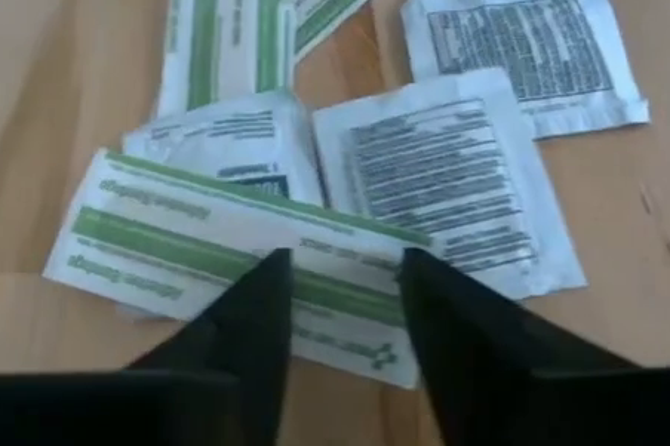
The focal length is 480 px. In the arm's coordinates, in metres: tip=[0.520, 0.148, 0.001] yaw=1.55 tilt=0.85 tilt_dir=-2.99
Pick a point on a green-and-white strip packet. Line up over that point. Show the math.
Green-and-white strip packet: at (169, 230)
Going straight down, the gripper lands at: (356, 267)
Error right in the image ≈ -0.047 m
Error up in the image ≈ 0.011 m
Image right, in the arm's axes = (cos(yaw), sin(yaw)) = (cos(1.55), sin(1.55)) = (0.021, 1.000)
Image up, in the arm's axes = (-sin(yaw), cos(yaw)) = (-1.000, 0.021)
Move = error right × image right + error up × image up = -0.047 × (0.021, 1.000) + 0.011 × (-1.000, 0.021) = (-0.012, -0.047) m
Goal = tip + move = (0.520, 0.148) + (-0.012, -0.047) = (0.508, 0.101) m
Length of the move = √((-0.012)² + (-0.047)²) = 0.049 m
Lined up before moving (within 0.02 m)? 0.049 ≥ 0.02, so no
